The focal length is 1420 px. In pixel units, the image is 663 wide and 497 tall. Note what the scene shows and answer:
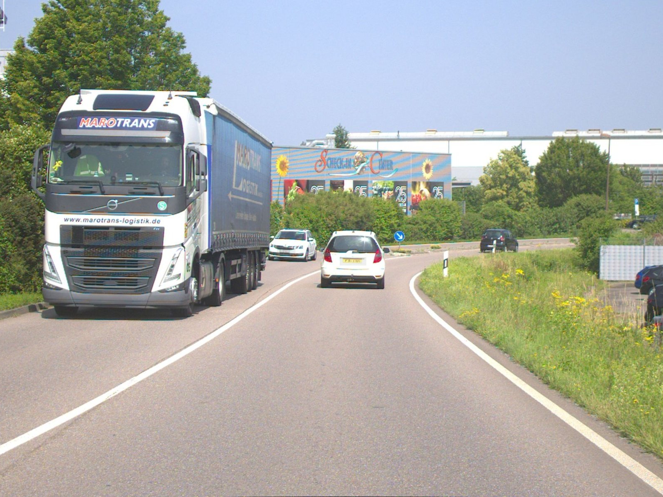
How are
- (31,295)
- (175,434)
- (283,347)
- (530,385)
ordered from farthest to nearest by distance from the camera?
(31,295) > (283,347) > (530,385) > (175,434)

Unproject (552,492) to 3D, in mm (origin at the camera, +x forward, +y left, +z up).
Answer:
(8391, -1304, -1435)

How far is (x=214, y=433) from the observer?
10.7m

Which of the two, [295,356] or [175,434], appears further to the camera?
[295,356]

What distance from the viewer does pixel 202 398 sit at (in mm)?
12860

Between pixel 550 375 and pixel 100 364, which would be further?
pixel 100 364

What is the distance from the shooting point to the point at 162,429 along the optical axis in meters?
10.8

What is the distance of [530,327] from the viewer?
20292mm

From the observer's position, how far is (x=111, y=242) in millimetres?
24089

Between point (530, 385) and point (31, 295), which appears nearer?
point (530, 385)

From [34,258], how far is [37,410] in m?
16.6

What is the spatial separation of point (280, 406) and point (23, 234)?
1632 cm

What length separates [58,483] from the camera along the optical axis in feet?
27.9

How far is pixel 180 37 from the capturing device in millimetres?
47785

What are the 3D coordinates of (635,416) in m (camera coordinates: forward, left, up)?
(10.85, -2.33, -1.27)

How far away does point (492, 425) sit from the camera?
1118 centimetres

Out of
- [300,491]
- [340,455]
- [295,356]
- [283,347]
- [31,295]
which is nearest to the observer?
[300,491]

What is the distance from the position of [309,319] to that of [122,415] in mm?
12754

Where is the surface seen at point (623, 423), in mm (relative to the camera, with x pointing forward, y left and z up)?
(11003, -2268, -1347)

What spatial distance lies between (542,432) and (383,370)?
485cm

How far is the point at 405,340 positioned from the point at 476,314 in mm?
4306

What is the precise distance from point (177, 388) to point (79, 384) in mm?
1022

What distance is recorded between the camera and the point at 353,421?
37.3 feet
